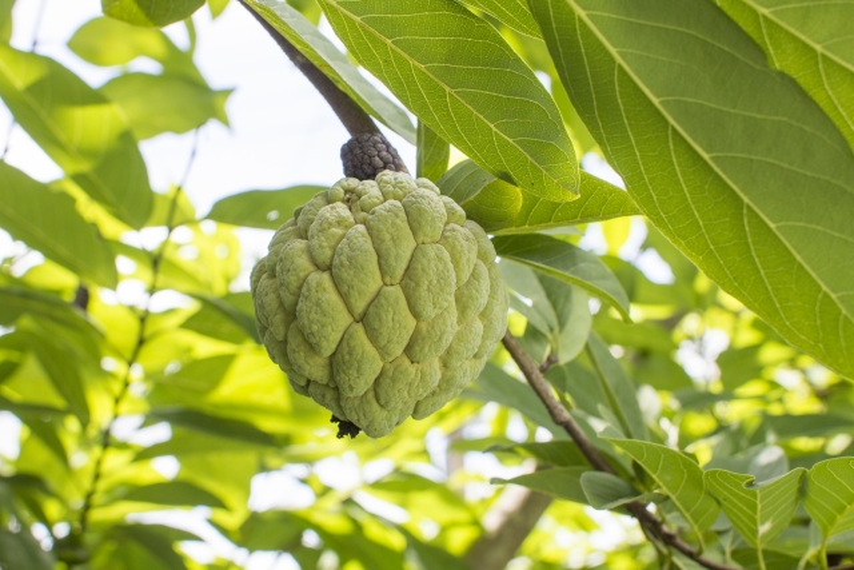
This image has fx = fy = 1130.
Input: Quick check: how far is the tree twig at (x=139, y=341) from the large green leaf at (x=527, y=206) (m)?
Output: I'd say 0.311 m.
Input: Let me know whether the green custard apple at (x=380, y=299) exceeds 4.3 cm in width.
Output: yes
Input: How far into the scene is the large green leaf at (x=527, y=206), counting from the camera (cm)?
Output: The depth is 40.5 cm.
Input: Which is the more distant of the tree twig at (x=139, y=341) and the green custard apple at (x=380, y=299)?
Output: The tree twig, it's more distant.
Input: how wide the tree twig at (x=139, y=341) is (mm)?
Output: It measures about 5 mm.
